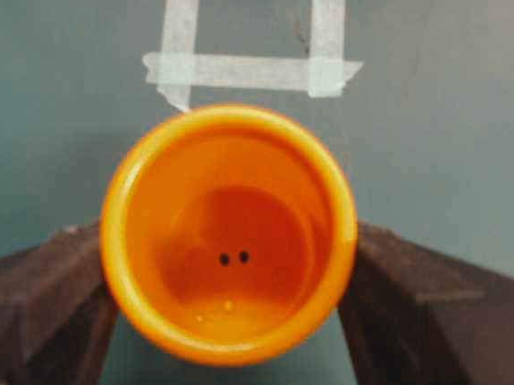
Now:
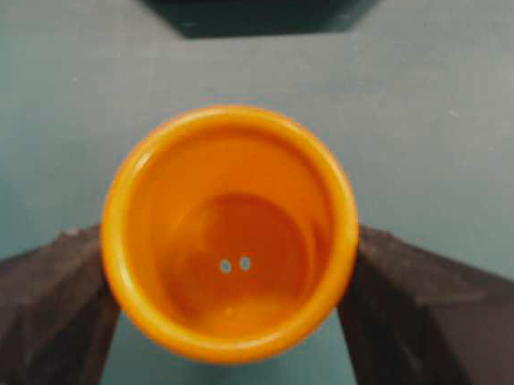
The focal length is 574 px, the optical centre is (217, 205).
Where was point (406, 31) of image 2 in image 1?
out of view
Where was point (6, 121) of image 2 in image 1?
out of view
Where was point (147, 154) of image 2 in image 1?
moved
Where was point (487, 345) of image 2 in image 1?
on the gripper
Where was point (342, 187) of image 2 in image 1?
moved
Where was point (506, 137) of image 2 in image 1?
out of view
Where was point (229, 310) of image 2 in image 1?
moved
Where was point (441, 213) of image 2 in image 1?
out of view
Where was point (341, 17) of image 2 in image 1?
out of view
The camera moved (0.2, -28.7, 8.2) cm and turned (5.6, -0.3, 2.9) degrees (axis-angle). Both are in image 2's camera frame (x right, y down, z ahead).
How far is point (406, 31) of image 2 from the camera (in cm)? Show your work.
In image 1: out of view, so can't triangulate
Depth ≈ 24.2 cm
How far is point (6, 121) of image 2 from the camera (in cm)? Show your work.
In image 1: out of view, so can't triangulate
Depth ≈ 23.9 cm
